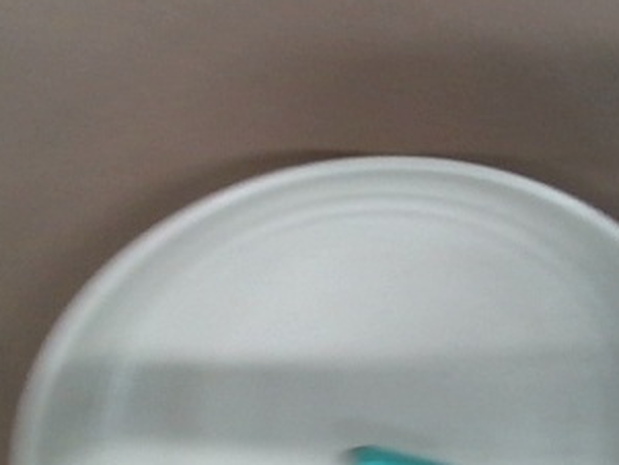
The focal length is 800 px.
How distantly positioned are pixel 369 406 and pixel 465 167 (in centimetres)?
8.1

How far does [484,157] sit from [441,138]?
1.3cm

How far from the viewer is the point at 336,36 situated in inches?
7.98

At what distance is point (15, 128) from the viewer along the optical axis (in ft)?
0.689

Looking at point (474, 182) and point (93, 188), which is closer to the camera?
point (474, 182)

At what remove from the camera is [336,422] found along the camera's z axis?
0.763 feet

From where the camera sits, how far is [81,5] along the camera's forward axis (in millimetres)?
201

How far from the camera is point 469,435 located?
23.4 centimetres

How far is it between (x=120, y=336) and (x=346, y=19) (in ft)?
0.337

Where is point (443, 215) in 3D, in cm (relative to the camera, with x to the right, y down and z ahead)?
(3.5, -0.4, 20.7)

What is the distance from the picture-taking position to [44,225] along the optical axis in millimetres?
218

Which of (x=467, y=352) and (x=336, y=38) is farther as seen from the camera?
(x=467, y=352)

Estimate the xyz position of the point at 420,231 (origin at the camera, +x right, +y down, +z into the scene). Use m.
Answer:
(0.029, 0.000, 0.211)

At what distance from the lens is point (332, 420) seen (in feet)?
0.763

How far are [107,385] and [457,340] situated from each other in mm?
99

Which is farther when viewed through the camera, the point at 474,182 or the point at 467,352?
the point at 467,352

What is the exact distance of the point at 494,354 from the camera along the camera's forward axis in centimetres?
22.6

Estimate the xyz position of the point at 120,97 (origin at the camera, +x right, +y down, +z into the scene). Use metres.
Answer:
(-0.049, -0.035, 0.208)

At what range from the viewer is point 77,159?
213 millimetres

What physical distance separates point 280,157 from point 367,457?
0.298 feet

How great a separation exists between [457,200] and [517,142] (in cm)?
2.5
